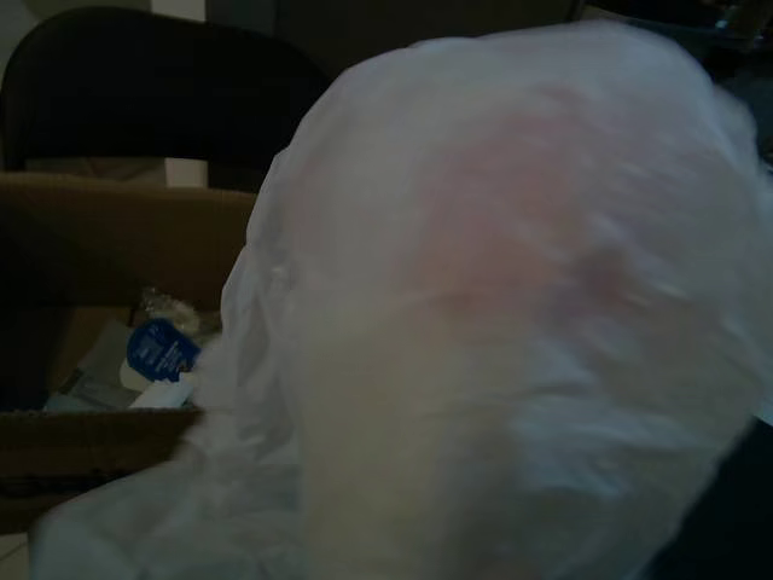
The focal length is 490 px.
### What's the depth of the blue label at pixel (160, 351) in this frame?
512 millimeters

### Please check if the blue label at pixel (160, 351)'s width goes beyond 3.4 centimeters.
yes

